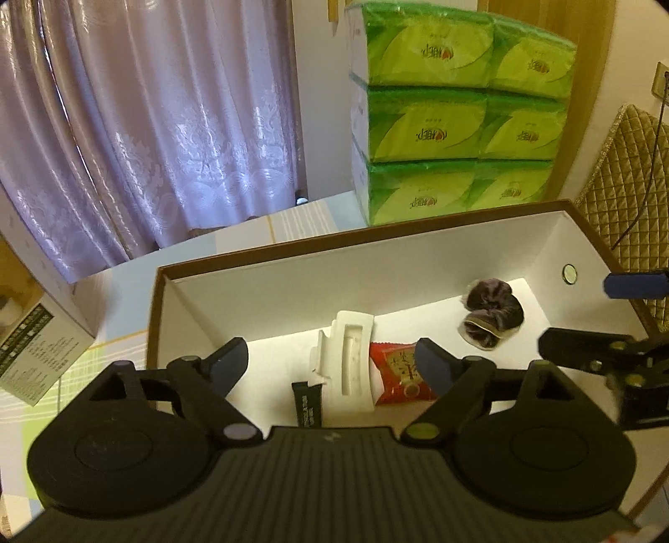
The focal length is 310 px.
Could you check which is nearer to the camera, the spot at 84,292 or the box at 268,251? The box at 268,251, it seems.
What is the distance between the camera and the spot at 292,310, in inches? The camera is 9.7 inches from the spot at 292,310.
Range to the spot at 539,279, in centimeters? Its depth is about 28.3 centimeters.
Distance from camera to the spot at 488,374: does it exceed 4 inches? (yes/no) no
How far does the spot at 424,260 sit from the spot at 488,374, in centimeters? Looks like 15.9 centimeters.
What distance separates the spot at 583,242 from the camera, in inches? 8.4 inches from the camera.
